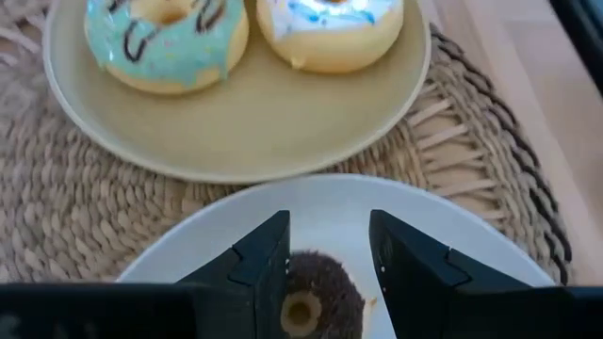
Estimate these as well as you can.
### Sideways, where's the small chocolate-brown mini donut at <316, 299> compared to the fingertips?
left by 0.6cm

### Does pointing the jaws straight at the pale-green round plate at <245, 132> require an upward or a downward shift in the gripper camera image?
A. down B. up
B

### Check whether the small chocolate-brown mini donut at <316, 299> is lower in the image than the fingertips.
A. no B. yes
B

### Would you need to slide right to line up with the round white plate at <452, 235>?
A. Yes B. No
A

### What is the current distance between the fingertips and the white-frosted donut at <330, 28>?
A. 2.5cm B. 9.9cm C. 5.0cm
B

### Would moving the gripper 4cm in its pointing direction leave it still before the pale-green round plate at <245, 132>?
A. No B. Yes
B

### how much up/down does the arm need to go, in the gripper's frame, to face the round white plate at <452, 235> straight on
down by 1.3cm

